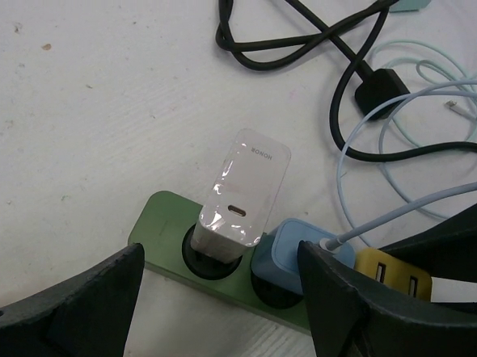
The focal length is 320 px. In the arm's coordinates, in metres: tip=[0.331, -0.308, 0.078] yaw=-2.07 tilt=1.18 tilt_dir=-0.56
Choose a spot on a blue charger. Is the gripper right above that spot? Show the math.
Blue charger: at (274, 260)
Spot straight below the gripper: (221, 248)
Gap right in the picture ≈ 0.026 m
Gap up in the picture ≈ -0.005 m
Picture right, in the arm's axes = (cos(yaw), sin(yaw)) = (cos(-2.07), sin(-2.07)) = (-0.479, -0.878)
Picture up, in the arm's axes = (-sin(yaw), cos(yaw)) = (0.878, -0.479)
Move = gap right · picture right + gap up · picture up = 0.026 · (-0.479, -0.878) + (-0.005) · (0.878, -0.479) = (-0.017, -0.020) m
New position = tip + move = (0.331, -0.308) + (-0.017, -0.020) = (0.314, -0.328) m
Length of the move = √((-0.017)² + (-0.020)²) = 0.026 m
Lined up (within 0.02 m)? 0.026 ≥ 0.02, so no
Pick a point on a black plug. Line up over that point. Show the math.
Black plug: at (383, 85)
Spot straight below the gripper: (221, 248)
Gap right in the picture ≈ 0.137 m
Gap up in the picture ≈ 0.145 m
Picture right, in the arm's axes = (cos(yaw), sin(yaw)) = (cos(-2.07), sin(-2.07)) = (-0.479, -0.878)
Picture up, in the arm's axes = (-sin(yaw), cos(yaw)) = (0.878, -0.479)
Move = gap right · picture right + gap up · picture up = 0.137 · (-0.479, -0.878) + 0.145 · (0.878, -0.479) = (0.062, -0.190) m
New position = tip + move = (0.331, -0.308) + (0.062, -0.190) = (0.393, -0.498) m
Length of the move = √(0.062² + (-0.190)²) = 0.200 m
Lined up before moving (within 0.02 m)? 0.200 ≥ 0.02, so no
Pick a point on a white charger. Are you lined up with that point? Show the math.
White charger: at (234, 214)
Spot straight below the gripper: (221, 248)
Gap right in the picture ≈ 0.004 m
Gap up in the picture ≈ 0.012 m
Picture right, in the arm's axes = (cos(yaw), sin(yaw)) = (cos(-2.07), sin(-2.07)) = (-0.479, -0.878)
Picture up, in the arm's axes = (-sin(yaw), cos(yaw)) = (0.878, -0.479)
Move = gap right · picture right + gap up · picture up = 0.004 · (-0.479, -0.878) + 0.012 · (0.878, -0.479) = (0.009, -0.009) m
New position = tip + move = (0.331, -0.308) + (0.009, -0.009) = (0.340, -0.317) m
Length of the move = √(0.009² + (-0.009)²) = 0.013 m
Lined up (within 0.02 m)? 0.013 < 0.02, so yes
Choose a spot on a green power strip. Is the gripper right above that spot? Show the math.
Green power strip: at (170, 214)
Spot straight below the gripper: (221, 248)
Gap right in the picture ≈ -0.027 m
Gap up in the picture ≈ 0.026 m
Picture right, in the arm's axes = (cos(yaw), sin(yaw)) = (cos(-2.07), sin(-2.07)) = (-0.479, -0.878)
Picture up, in the arm's axes = (-sin(yaw), cos(yaw)) = (0.878, -0.479)
Move = gap right · picture right + gap up · picture up = -0.027 · (-0.479, -0.878) + 0.026 · (0.878, -0.479) = (0.036, 0.011) m
New position = tip + move = (0.331, -0.308) + (0.036, 0.011) = (0.367, -0.297) m
Length of the move = √(0.036² + 0.011²) = 0.038 m
Lined up (within 0.02 m)? 0.038 ≥ 0.02, so no
